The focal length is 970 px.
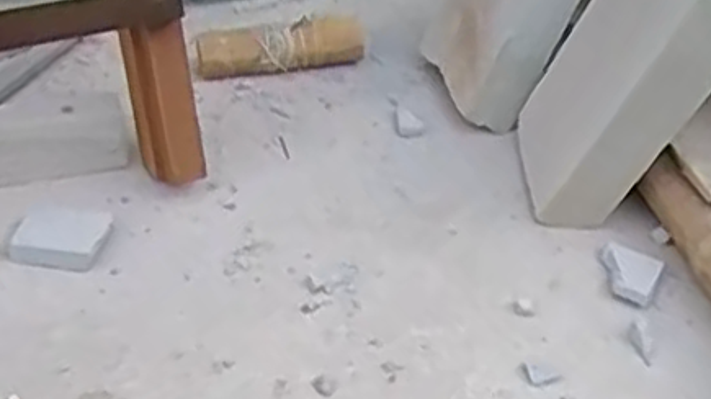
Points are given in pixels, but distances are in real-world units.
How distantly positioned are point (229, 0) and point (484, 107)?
57.9 cm

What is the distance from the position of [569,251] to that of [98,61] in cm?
73.3

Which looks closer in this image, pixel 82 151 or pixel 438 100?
pixel 82 151

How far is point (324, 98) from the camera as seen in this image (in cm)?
135.1

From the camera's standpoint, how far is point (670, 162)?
107.5 cm

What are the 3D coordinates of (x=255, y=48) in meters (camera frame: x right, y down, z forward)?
(-0.145, -0.219, 1.405)

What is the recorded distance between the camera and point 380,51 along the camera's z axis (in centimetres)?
148.4

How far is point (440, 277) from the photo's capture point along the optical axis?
107.1 centimetres

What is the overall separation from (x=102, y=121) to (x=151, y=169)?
83 millimetres

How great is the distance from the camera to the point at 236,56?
4.620 feet

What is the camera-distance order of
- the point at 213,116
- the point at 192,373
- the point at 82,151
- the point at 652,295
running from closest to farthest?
the point at 192,373, the point at 652,295, the point at 82,151, the point at 213,116

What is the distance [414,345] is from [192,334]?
0.722 ft

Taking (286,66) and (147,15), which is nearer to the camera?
(147,15)

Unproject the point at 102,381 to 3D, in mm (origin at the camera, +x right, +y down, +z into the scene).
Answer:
(-236, 170, 909)

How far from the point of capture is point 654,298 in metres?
1.033

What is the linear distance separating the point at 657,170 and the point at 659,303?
150 millimetres

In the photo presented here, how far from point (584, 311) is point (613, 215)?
162 mm

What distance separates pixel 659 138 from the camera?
40.35 inches

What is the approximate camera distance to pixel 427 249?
3.628ft

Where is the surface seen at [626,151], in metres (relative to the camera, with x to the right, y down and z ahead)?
(0.288, -0.051, 1.037)

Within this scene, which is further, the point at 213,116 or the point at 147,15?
the point at 213,116

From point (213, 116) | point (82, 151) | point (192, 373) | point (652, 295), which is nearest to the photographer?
point (192, 373)

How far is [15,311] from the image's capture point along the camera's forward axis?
38.86 inches
